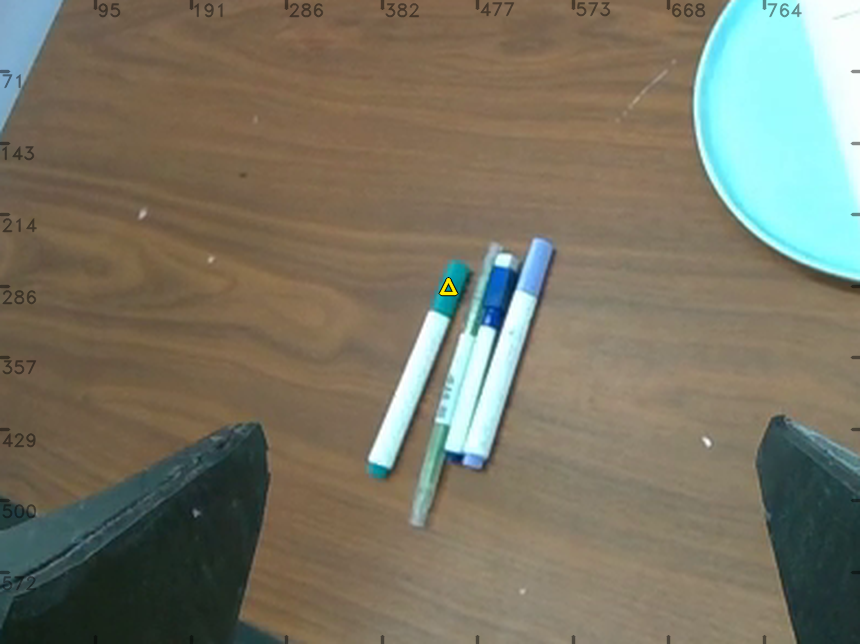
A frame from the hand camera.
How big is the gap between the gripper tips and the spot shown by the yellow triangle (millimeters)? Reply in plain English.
The spot shown by the yellow triangle lies roughly 320 mm from the fingertips.

